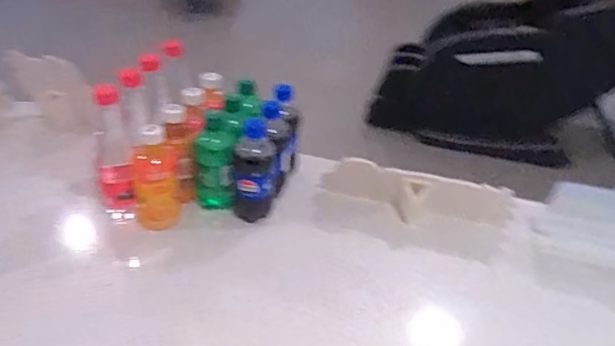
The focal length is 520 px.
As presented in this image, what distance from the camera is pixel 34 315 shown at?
2.033 ft

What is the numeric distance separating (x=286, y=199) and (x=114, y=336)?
0.36 metres

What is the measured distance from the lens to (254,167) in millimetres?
762

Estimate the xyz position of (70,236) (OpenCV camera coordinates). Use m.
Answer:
(-0.345, 0.093, 0.727)

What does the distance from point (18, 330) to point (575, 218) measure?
0.78 m

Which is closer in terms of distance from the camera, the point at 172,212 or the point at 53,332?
the point at 53,332

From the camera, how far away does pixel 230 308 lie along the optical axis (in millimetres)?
650

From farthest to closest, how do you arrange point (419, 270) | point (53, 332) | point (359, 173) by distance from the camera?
point (359, 173) → point (419, 270) → point (53, 332)

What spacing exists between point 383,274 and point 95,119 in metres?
0.61

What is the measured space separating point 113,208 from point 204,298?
0.20 metres

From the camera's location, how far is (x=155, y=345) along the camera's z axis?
0.59 meters

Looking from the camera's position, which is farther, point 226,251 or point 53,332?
point 226,251

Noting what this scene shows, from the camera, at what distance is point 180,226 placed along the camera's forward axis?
777 millimetres

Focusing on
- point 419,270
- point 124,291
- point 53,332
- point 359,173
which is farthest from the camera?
point 359,173

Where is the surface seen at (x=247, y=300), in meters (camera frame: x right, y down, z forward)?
(-0.077, 0.162, 0.661)

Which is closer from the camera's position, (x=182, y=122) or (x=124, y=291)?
(x=124, y=291)

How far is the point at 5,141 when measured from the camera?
942 millimetres

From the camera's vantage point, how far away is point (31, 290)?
650 mm

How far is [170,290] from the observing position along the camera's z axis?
672 mm

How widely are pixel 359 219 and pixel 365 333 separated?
222 millimetres

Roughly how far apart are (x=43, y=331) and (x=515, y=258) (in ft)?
2.10

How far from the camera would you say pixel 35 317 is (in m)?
0.62

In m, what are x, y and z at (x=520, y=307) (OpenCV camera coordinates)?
(0.270, 0.173, 0.700)
